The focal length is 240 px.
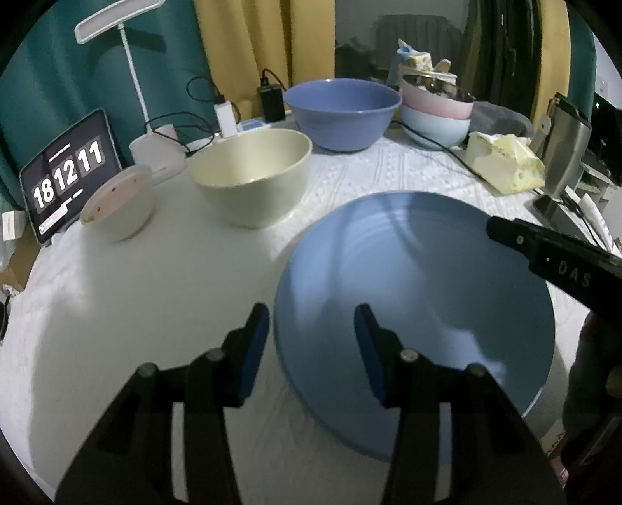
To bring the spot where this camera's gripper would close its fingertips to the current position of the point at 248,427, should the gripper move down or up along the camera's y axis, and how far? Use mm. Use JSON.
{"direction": "down", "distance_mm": 77}

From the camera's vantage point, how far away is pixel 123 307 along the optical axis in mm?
178

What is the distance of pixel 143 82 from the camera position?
0.277m

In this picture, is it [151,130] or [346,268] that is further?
[151,130]

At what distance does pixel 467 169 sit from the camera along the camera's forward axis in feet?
0.897

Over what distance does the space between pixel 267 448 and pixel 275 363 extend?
0.061m

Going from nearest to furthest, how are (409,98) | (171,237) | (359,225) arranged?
(359,225), (171,237), (409,98)

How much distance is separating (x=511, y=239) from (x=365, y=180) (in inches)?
7.34

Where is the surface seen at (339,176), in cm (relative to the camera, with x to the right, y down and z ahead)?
(3.7, -9.1, 28.2)

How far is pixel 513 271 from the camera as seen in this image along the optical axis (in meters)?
0.133

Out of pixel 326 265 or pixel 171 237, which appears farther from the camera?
pixel 171 237

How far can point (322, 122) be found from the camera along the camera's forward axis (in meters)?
0.257

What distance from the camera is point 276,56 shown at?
1.080 feet

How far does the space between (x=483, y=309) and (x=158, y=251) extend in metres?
0.307

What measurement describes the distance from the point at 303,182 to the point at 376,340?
0.162 m

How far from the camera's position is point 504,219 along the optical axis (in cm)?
12.7

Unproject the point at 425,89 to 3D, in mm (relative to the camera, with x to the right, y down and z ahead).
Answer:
(185, -257, 285)

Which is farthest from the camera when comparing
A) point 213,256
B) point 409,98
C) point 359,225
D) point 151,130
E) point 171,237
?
point 151,130

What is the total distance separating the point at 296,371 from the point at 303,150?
0.200m

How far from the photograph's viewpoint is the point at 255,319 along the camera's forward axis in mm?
100

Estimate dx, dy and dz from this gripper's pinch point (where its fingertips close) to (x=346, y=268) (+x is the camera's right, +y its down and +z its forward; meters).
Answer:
(0.027, -0.022, 0.039)

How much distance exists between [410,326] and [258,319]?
0.334 ft

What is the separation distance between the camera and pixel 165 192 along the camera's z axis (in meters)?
0.302

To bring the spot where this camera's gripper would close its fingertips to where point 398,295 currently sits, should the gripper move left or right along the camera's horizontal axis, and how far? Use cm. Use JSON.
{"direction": "right", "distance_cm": 6.3}

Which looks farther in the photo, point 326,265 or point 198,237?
point 198,237

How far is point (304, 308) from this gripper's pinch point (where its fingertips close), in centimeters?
1.3

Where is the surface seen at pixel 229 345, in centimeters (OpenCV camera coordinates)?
(-3.2, 3.8, 8.5)
